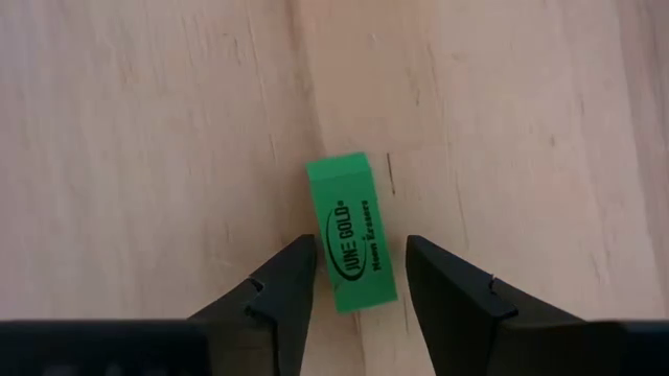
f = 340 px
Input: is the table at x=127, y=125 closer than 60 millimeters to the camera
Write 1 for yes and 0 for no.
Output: 0
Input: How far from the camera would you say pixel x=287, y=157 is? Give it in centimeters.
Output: About 10.9 centimeters
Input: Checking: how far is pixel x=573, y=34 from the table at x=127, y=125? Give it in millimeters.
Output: About 153 millimeters
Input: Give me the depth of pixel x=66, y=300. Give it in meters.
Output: About 0.102 meters
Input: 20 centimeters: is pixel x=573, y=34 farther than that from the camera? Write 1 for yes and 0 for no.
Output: 0
